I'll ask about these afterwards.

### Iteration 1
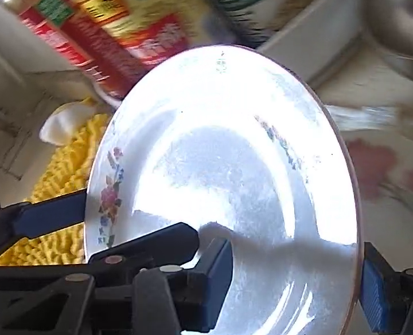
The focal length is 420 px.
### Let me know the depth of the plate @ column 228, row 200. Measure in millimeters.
171

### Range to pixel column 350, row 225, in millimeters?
121

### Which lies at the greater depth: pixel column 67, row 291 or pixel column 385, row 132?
pixel column 385, row 132

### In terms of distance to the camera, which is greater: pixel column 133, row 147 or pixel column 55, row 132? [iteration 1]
pixel column 55, row 132

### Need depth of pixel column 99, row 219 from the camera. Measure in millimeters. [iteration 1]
246


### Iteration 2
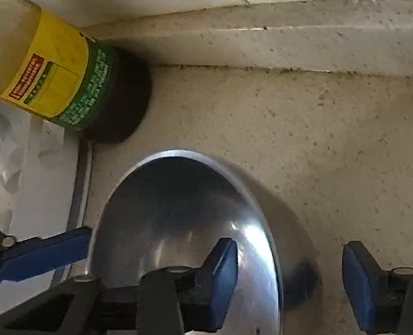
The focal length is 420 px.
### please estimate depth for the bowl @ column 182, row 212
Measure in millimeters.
185

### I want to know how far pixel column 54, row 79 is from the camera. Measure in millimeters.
235

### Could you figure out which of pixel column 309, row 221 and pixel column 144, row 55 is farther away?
pixel column 144, row 55

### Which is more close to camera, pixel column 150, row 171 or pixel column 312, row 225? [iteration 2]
pixel column 150, row 171

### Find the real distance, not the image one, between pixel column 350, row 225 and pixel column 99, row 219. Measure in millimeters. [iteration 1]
164

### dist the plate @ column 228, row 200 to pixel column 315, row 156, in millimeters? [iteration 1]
48

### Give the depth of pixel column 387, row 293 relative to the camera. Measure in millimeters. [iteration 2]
93

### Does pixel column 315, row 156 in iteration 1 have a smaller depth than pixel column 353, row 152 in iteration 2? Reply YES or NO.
YES.

